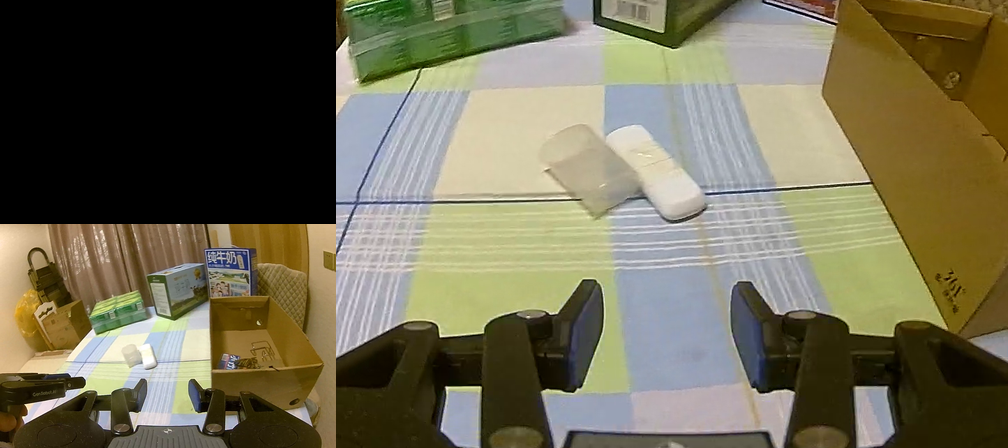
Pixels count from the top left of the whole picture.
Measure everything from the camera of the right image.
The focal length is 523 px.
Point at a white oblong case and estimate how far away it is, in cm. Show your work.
Pixel: (657, 182)
Edges: (638, 185), (673, 158)
Span in the image = √((673 − 638)² + (185 − 158)²) = 44 px
Physical span ≈ 3.8 cm
Distance = focal length × physical span ÷ span in the image = 523 × 3.8 ÷ 44 = 45.2 cm
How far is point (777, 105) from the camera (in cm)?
55.4
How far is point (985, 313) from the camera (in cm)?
30.3
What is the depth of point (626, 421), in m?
0.27
